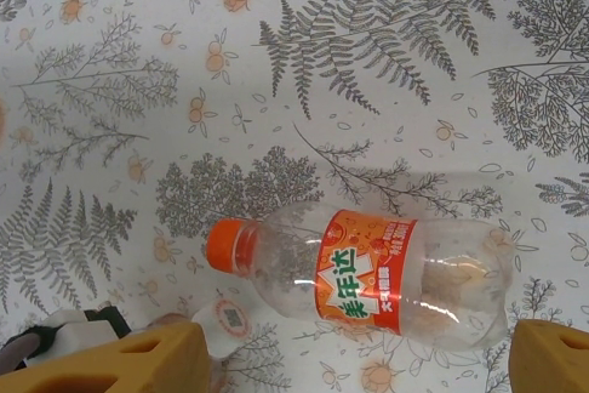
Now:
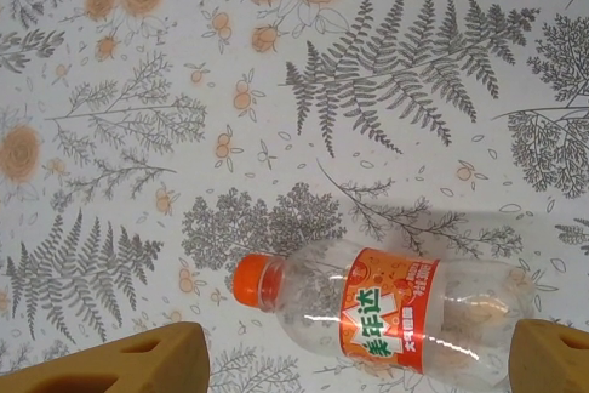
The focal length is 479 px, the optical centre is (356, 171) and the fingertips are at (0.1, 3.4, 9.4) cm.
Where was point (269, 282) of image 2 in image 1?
[244, 247]
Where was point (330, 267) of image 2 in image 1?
[307, 232]
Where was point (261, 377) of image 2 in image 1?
[239, 345]
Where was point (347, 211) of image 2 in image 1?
[324, 174]
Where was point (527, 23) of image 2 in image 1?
out of view
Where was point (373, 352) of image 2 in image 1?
[350, 313]
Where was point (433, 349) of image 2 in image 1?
[411, 311]
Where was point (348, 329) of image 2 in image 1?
[323, 291]
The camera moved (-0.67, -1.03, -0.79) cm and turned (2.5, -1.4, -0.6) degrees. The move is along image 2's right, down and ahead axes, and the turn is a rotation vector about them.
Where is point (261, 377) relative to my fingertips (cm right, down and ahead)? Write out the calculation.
In image 1: (239, 345)
Lens distortion: small
Corrected for the turn = (239, 345) rotated by (-2.5, 1.4, 0.6) degrees = (248, 367)
Shift in x = 248 - 261 = -13 px
Pixels from centre = 248 - 356 = -108 px
Depth = (focal length · move right - pixels from centre · move ahead) / shift = (479 · (-0.67) - (-108) · (-0.79)) / (-13) = (-320.93 - 85.32) / (-13) = -406.25 / (-13) = 31.2 cm
Right of the camera ≈ -6.2 cm
Down from the camera ≈ 13.6 cm
From the fingertips = (right, down, depth) - fingertips = (-6.2, 13.6, 31.2) - (0.1, 3.4, 9.4) = (-6.3, 10.2, 21.8) cm
Is that point where the fingertips would close? no
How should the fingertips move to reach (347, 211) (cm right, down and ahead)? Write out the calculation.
In image 1: (324, 174)
Lens distortion: small
Corrected for the turn = (324, 174) rotated by (-2.5, 1.4, 0.6) degrees = (336, 195)
Shift in y = 195 - 211 = -16 px
Pixels from centre = 195 - 171 = 24 px
Depth = (focal length · move down - pixels from centre · move ahead) / shift = (479 · (-1.03) - 24 · (-0.79)) / (-16) = (-493.37 - (-18.96)) / (-16) = -474.41 / (-16) = 29.7 cm
Right of the camera = (x - centre x) · depth / focal length = (347 - 356) · 29.7 / 479 = -0.6 cm
Down from the camera = (y - centre y) · depth / focal length = (211 - 171) · 29.7 / 479 = 2.5 cm
From the fingertips = (right, down, depth) - fingertips = (-0.6, 2.5, 29.7) - (0.1, 3.4, 9.4) = (-0.7, -0.9, 20.3) cm
Is that point where the fingertips would close? no
